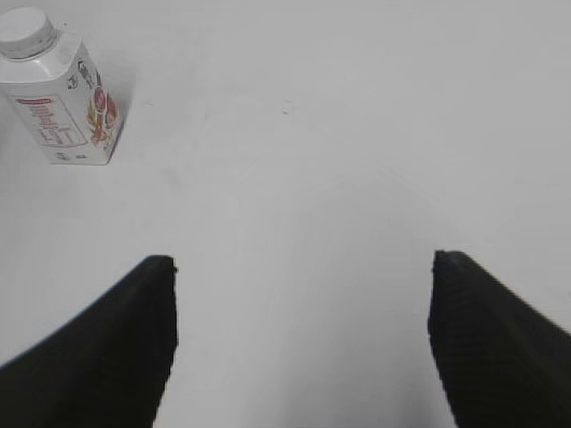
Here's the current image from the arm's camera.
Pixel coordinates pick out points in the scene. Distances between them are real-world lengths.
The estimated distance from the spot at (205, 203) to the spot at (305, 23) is 0.24 m.
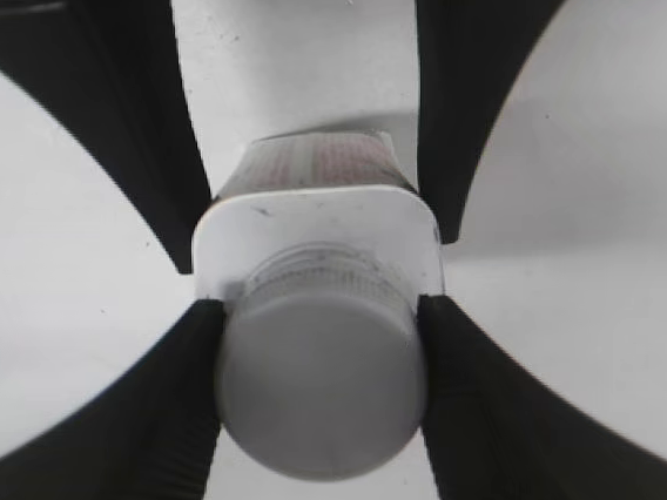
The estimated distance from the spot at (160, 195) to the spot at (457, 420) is 0.07 m.
